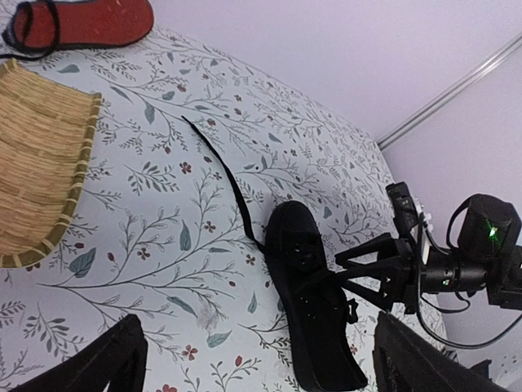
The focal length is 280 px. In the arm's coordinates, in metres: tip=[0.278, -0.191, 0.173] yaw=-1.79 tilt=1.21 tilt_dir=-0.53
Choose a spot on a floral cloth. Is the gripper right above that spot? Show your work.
Floral cloth: pixel (155, 247)
Going straight down, the gripper lands at: (138, 346)
Gap right in the picture ≈ 0.001 m
Gap up in the picture ≈ 0.098 m
Picture right, in the arm's axes = (cos(yaw), sin(yaw)) = (cos(-1.79), sin(-1.79)) = (-0.217, -0.976)
Picture up, in the arm's axes = (-sin(yaw), cos(yaw)) = (0.976, -0.217)
Move = gap right × picture right + gap up × picture up = 0.001 × (-0.217, -0.976) + 0.098 × (0.976, -0.217) = (0.095, -0.022) m
Goal = tip + move = (0.278, -0.191) + (0.095, -0.022) = (0.373, -0.213) m
Length of the move = √(0.095² + (-0.022)²) = 0.098 m
Lined up (within 0.02 m)? 0.098 ≥ 0.02, so no
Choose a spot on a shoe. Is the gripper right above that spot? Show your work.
Shoe: pixel (316, 305)
Going straight down, the gripper lands at: (138, 346)
Gap right in the picture ≈ 0.173 m
Gap up in the picture ≈ 0.059 m
Picture right, in the arm's axes = (cos(yaw), sin(yaw)) = (cos(-1.79), sin(-1.79)) = (-0.217, -0.976)
Picture up, in the arm's axes = (-sin(yaw), cos(yaw)) = (0.976, -0.217)
Move = gap right × picture right + gap up × picture up = 0.173 × (-0.217, -0.976) + 0.059 × (0.976, -0.217) = (0.020, -0.182) m
Goal = tip + move = (0.278, -0.191) + (0.020, -0.182) = (0.298, -0.373) m
Length of the move = √(0.020² + (-0.182)²) = 0.183 m
Lined up (within 0.02 m)? 0.183 ≥ 0.02, so no
